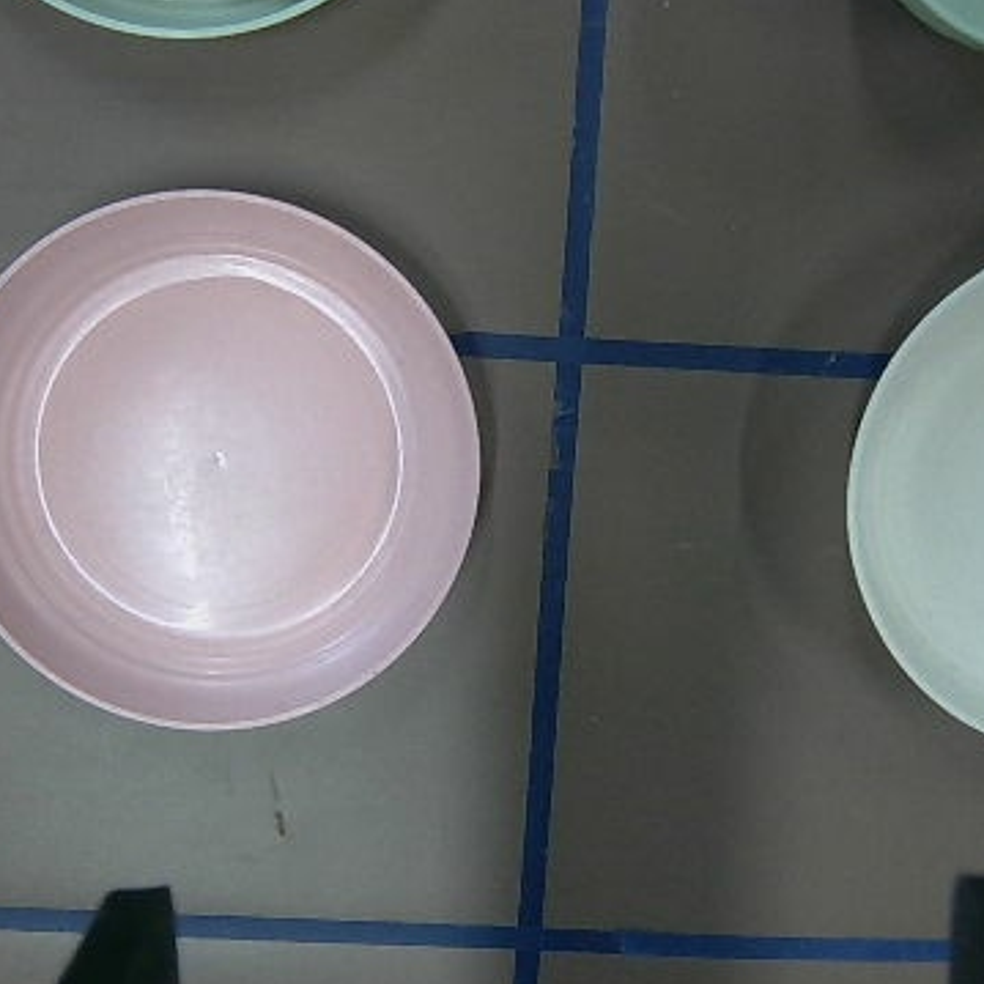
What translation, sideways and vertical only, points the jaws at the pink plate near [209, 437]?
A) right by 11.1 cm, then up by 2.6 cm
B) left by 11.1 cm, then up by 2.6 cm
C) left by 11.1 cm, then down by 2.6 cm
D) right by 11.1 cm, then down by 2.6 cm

B)

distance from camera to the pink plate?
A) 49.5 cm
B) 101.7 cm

A)

